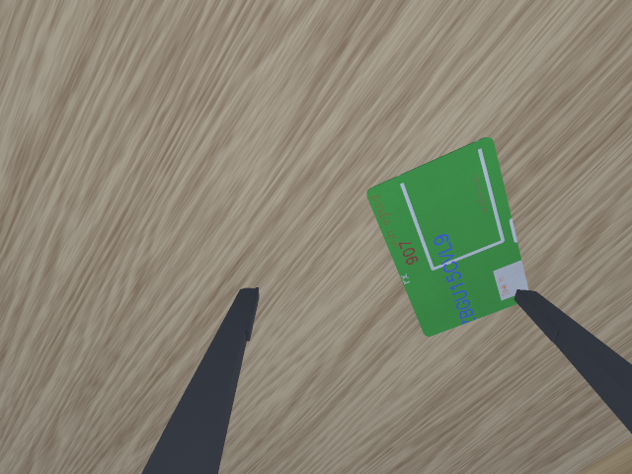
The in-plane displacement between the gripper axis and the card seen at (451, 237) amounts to 31 mm right and 16 mm up.
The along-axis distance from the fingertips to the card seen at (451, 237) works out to 20 mm.
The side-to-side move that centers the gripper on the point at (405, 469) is 27 mm right.
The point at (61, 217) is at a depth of 147 mm.
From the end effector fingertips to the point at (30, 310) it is 164 mm.
